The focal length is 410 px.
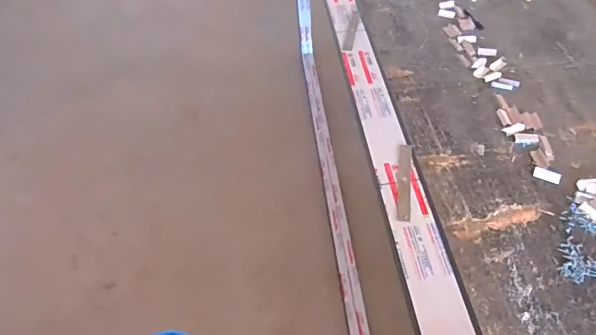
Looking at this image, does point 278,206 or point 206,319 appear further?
point 278,206

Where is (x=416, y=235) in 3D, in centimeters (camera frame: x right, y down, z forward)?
(17.5, 10.1, 59.2)

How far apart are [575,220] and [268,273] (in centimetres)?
114.8

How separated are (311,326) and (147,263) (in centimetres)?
74.9

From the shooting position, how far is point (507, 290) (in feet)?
2.94

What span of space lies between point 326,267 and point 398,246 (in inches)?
45.64

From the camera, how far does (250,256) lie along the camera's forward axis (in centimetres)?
179.0

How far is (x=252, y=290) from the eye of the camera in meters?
1.69

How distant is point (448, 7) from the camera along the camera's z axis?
159.9cm

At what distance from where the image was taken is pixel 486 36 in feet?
4.76

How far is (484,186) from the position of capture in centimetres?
106.4

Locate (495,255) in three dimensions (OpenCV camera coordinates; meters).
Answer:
(0.479, 0.214, 0.949)

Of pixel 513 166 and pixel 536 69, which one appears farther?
pixel 536 69

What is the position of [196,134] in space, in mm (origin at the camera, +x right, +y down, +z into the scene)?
(-565, -190, 2424)

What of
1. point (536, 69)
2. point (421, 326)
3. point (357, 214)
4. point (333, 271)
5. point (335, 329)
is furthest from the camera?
point (357, 214)

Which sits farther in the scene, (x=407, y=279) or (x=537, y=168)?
(x=537, y=168)

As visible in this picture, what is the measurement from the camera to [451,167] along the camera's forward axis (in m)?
1.12

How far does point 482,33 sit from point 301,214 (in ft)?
3.59

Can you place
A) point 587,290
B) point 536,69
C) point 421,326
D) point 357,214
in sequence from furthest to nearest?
point 357,214, point 536,69, point 587,290, point 421,326

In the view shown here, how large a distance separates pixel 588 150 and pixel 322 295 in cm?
106.3

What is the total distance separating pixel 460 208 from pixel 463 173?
116 mm

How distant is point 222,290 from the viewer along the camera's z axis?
1.72 meters

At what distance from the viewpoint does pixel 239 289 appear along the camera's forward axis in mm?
1704
